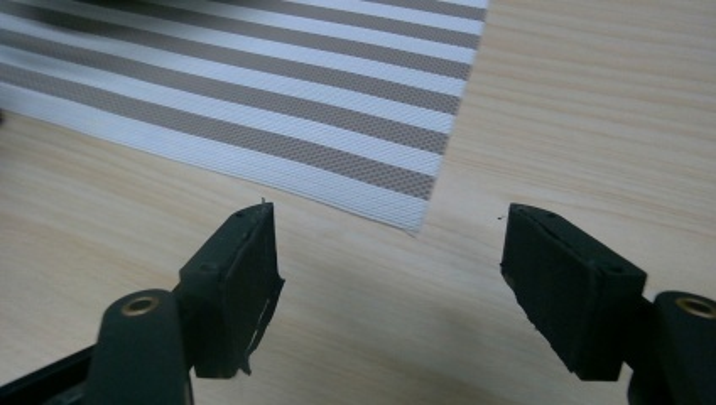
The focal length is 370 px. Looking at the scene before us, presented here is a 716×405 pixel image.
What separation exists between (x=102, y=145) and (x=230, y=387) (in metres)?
0.124

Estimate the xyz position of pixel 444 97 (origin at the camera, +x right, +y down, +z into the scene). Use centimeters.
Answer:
(4.1, -4.9, 16.8)

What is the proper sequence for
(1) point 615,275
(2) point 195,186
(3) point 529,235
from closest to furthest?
(1) point 615,275 → (3) point 529,235 → (2) point 195,186

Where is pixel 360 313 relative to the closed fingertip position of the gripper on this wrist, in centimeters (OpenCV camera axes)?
(-0.8, 2.9, 1.1)

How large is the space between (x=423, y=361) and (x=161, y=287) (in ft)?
0.310

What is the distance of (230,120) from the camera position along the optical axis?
0.549 feet

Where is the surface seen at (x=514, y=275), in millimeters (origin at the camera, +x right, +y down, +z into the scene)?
(41, 19, 95)

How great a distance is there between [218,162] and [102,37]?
4.71 inches

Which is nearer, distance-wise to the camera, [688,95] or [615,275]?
[615,275]

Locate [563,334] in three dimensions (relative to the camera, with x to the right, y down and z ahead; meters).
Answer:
(0.043, 0.027, 0.075)

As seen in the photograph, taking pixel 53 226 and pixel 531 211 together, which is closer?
pixel 531 211

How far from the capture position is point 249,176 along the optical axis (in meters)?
0.152

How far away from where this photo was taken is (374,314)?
123mm

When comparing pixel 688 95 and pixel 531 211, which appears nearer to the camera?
pixel 531 211

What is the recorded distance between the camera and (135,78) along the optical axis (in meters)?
0.184

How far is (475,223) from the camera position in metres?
0.137

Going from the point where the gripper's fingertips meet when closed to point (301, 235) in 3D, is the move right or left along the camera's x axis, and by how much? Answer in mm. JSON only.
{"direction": "left", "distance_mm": 30}

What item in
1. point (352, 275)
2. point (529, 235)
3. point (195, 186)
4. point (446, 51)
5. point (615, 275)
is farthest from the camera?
point (446, 51)

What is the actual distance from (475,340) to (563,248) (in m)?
0.055

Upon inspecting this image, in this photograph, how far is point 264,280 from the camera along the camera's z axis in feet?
0.294

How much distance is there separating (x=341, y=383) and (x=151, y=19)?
0.218 m

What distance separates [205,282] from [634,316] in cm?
7.8

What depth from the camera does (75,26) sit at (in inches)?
8.17

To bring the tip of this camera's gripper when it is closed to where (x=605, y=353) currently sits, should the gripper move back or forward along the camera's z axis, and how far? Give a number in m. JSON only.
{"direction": "back", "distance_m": 0.043}

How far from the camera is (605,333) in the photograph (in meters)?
0.068

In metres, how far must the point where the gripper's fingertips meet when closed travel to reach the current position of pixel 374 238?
0.025

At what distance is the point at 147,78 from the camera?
0.184m
